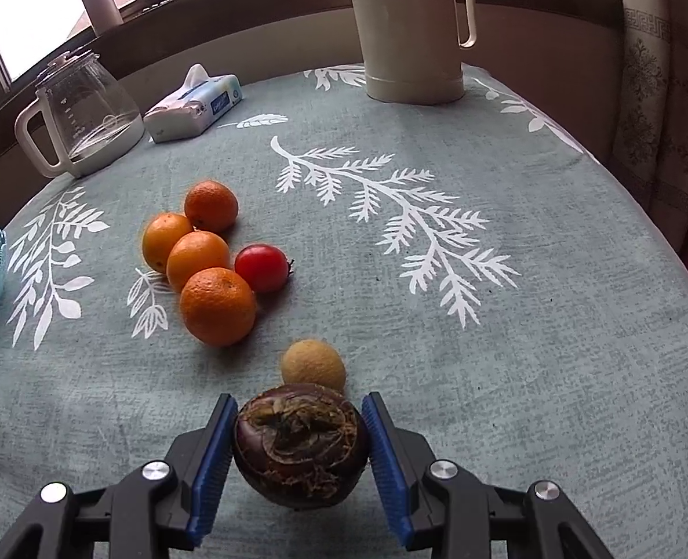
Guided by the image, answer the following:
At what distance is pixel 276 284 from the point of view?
189 mm

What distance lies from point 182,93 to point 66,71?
0.196m

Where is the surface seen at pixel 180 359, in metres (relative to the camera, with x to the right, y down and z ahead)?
(-0.087, 0.042, 0.173)

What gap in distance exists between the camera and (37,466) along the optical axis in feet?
0.408

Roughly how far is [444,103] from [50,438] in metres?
0.462

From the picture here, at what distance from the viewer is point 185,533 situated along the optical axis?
0.172 ft

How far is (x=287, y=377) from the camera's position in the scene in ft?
0.460

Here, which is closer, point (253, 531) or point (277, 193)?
point (253, 531)

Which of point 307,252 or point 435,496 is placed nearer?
point 435,496

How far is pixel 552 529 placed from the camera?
2.02 inches

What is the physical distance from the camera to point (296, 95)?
0.445m

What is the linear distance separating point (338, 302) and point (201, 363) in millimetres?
78

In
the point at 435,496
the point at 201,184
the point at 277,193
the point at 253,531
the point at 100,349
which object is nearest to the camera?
the point at 435,496

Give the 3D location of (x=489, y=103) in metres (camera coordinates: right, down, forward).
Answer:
(0.168, -0.199, 0.344)

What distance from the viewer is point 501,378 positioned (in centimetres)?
14.0

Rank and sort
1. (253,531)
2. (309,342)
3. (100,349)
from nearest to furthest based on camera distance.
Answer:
(253,531)
(309,342)
(100,349)

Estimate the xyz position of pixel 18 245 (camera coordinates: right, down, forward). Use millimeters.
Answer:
(-416, -57, 317)

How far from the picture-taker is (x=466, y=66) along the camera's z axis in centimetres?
47.6

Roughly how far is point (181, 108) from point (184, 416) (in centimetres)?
39.5

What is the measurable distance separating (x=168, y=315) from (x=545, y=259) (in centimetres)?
22.7

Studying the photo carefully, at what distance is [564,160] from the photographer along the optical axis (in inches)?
9.76

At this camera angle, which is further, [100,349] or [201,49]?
[201,49]

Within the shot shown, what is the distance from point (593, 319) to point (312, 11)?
64.7 cm
